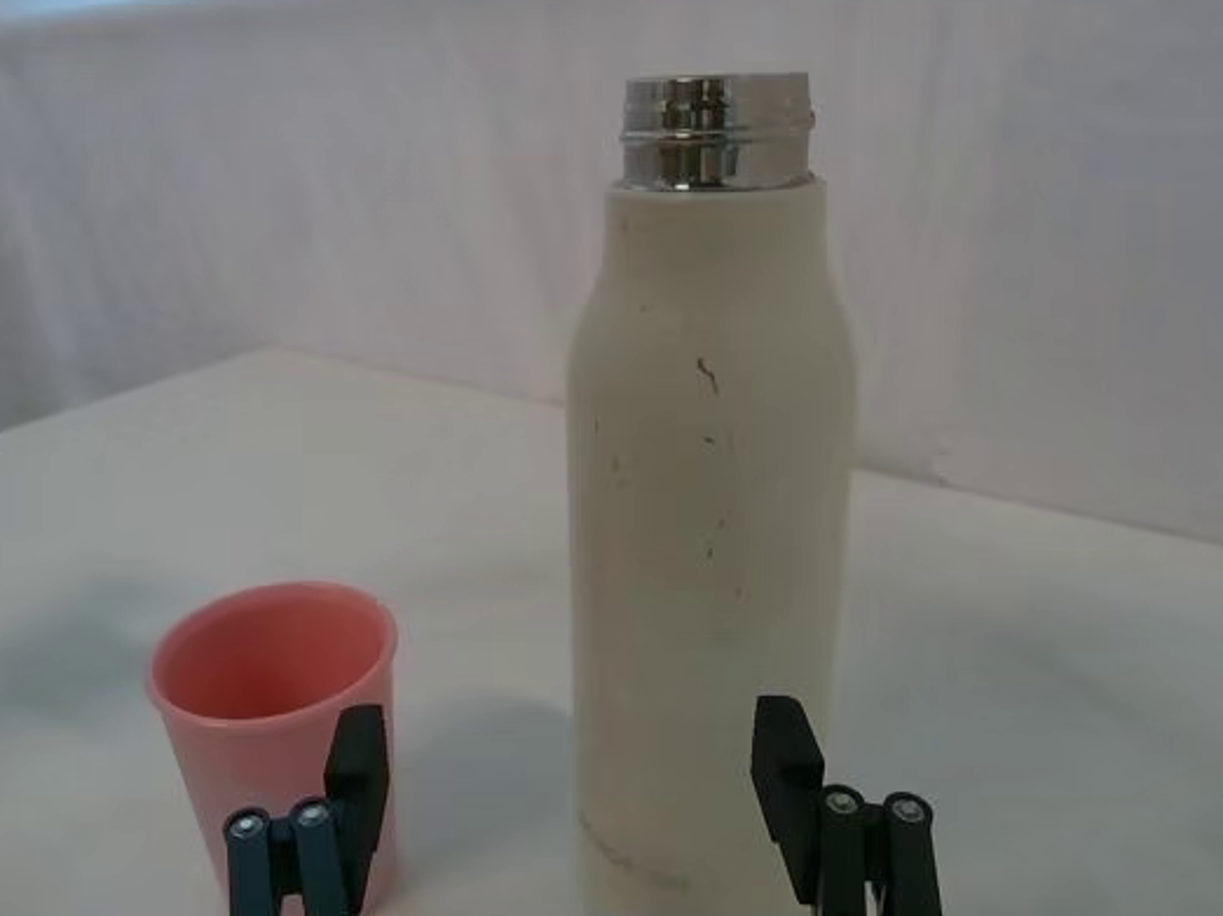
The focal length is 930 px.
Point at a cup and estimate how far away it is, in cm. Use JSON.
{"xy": [254, 675], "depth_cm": 28.1}
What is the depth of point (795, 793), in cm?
15.1
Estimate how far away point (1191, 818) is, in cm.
28.6
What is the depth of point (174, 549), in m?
0.494
